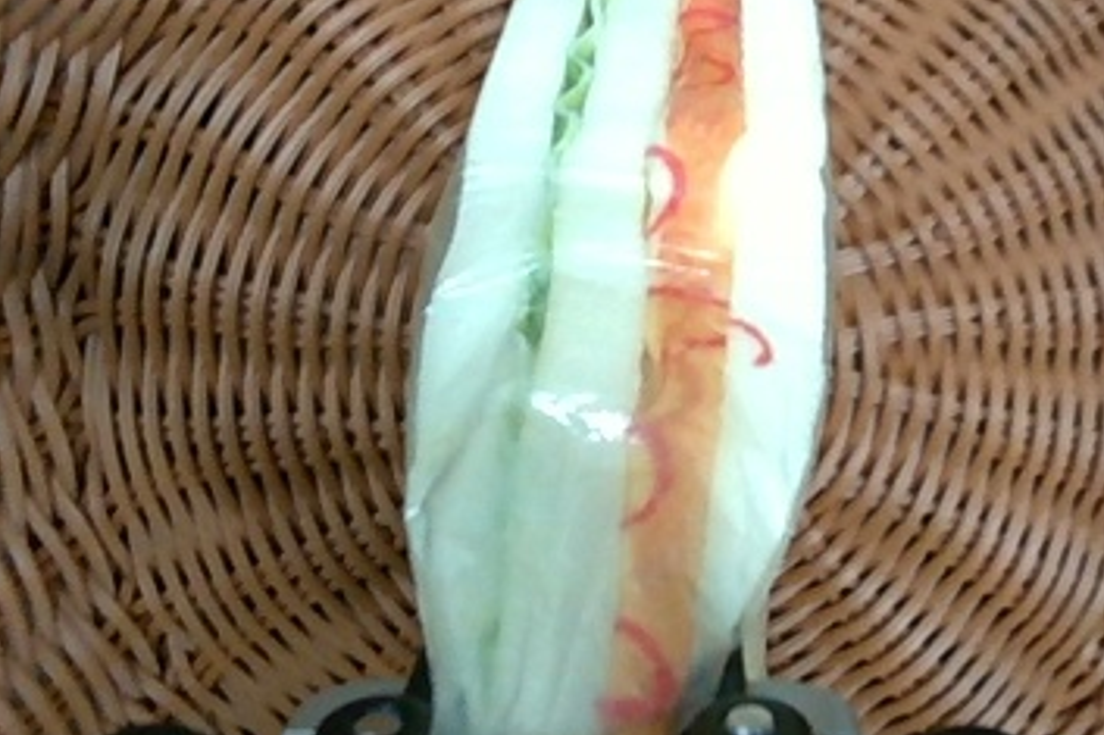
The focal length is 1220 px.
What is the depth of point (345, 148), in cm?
22.6
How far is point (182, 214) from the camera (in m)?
0.225
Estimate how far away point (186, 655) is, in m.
0.229
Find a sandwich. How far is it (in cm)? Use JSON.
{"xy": [620, 411], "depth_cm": 14.6}
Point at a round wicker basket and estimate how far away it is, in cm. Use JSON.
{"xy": [57, 258], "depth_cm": 22.4}
